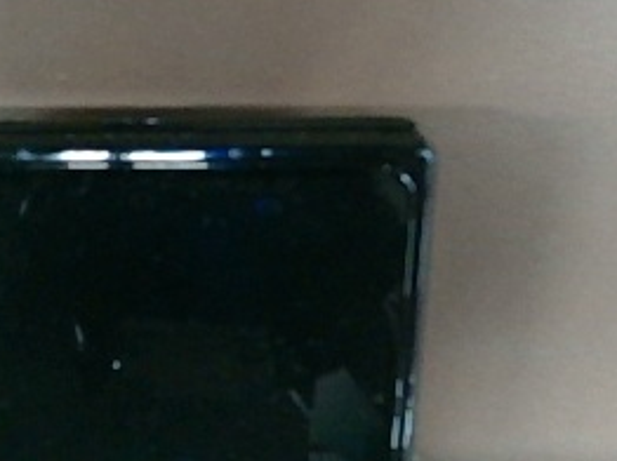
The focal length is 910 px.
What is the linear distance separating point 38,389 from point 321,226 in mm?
44

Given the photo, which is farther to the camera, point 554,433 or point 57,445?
point 554,433

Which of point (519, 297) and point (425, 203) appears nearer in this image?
point (425, 203)

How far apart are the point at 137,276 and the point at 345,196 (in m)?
0.028

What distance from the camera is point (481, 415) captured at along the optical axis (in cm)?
14.6

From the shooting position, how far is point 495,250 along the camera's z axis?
5.33 inches

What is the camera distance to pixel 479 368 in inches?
5.63

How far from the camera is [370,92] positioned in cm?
12.6

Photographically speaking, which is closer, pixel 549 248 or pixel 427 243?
pixel 427 243

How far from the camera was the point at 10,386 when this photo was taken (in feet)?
0.389

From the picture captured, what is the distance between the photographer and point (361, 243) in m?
0.112

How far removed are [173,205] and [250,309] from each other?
0.055 ft

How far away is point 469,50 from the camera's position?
0.407 ft

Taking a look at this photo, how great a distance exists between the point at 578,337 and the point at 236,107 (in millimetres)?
62

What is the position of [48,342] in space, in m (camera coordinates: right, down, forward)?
(-0.034, 0.015, 0.116)

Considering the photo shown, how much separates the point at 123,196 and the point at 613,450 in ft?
0.298

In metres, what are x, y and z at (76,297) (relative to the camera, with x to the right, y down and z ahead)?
(-0.029, 0.009, 0.113)

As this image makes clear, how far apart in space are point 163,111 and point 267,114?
0.047 ft

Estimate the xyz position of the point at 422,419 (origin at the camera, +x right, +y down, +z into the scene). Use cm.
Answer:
(1.8, 3.0, 14.6)

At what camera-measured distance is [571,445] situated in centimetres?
14.9

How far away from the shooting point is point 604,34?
12.4 cm
